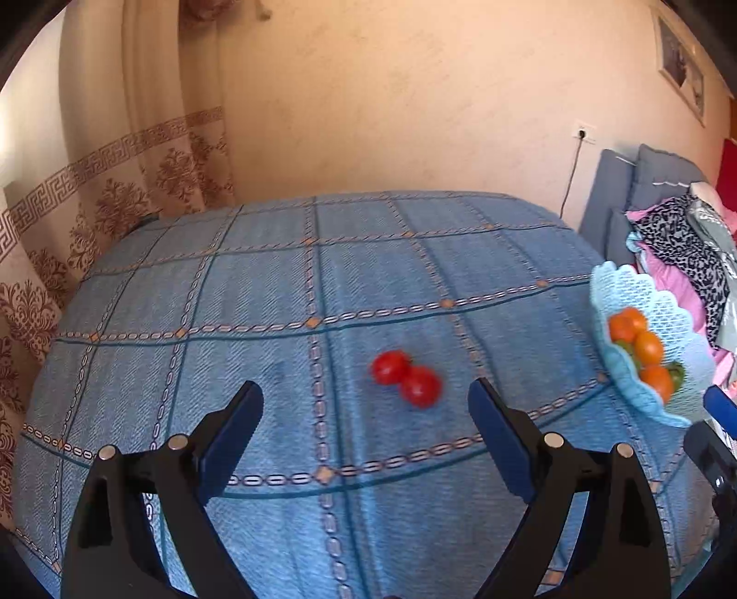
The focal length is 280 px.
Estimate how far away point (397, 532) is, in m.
0.127
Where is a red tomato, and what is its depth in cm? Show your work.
Pixel: (390, 367)
Opposite edges: (371, 370), (410, 365)
Apparent size = sqrt((410 - 371)^2 + (370 - 365)^2) = 39 px
Real size ≈ 2.8 cm
Depth = focal length * real size / apparent size = 280 * 2.8 / 39 = 20.1 cm
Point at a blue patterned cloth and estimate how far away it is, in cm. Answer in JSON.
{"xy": [359, 494], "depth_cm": 14.5}
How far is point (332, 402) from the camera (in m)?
0.194
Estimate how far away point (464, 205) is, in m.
0.432
